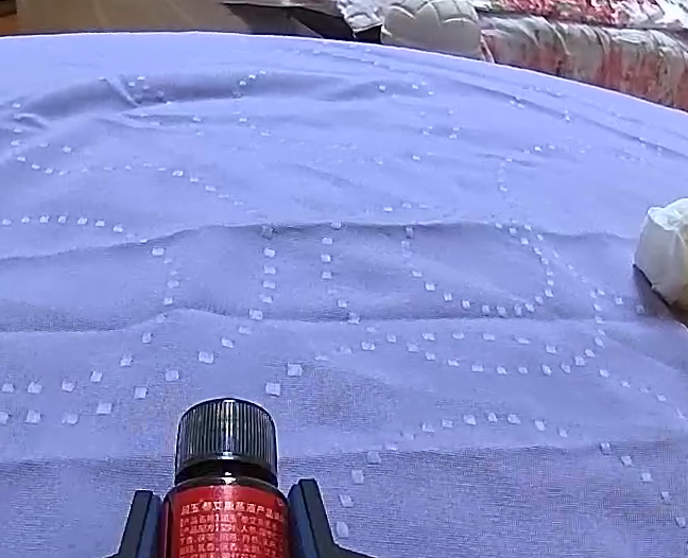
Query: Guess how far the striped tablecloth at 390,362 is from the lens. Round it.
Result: Striped tablecloth not visible
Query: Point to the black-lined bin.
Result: Not in view
